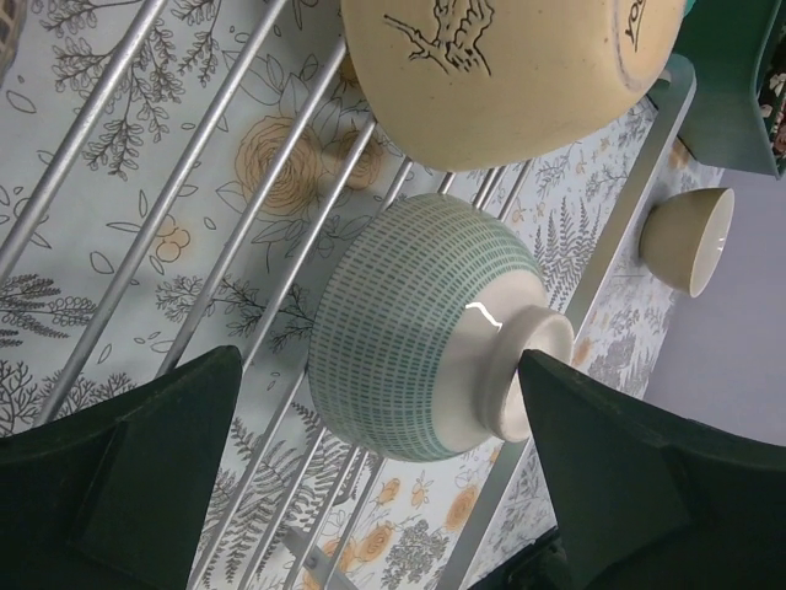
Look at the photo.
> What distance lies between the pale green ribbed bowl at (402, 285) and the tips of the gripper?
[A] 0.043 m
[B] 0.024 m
B
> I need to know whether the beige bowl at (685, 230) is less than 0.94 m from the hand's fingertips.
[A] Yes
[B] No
A
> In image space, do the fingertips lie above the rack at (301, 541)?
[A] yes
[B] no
A
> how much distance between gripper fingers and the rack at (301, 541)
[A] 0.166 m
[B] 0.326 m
A
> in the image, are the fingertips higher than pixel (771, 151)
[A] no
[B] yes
A
